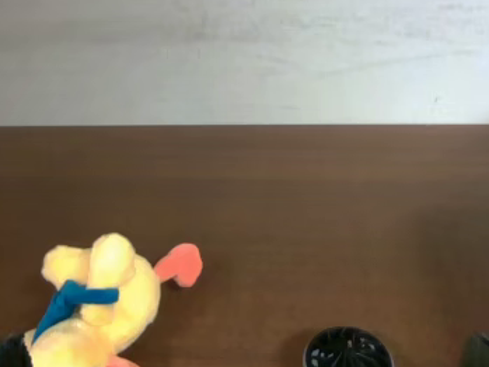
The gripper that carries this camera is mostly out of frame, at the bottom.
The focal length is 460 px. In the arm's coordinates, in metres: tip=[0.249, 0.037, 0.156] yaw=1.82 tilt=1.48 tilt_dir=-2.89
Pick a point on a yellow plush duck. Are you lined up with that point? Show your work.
Yellow plush duck: at (104, 279)
Spot straight below the gripper: below the image
Gap right in the image ≈ -0.093 m
Gap up in the image ≈ 0.146 m
Image right, in the arm's axes = (cos(yaw), sin(yaw)) = (cos(1.82), sin(1.82)) = (-0.247, 0.969)
Image up, in the arm's axes = (-sin(yaw), cos(yaw)) = (-0.969, -0.247)
Move = gap right × image right + gap up × image up = -0.093 × (-0.247, 0.969) + 0.146 × (-0.969, -0.247) = (-0.119, -0.126) m
Target = tip + move = (0.249, 0.037) + (-0.119, -0.126) = (0.130, -0.089) m
Distance to move = √((-0.119)² + (-0.126)²) = 0.173 m
Lined up (within 0.02 m)? 0.173 ≥ 0.02, so no
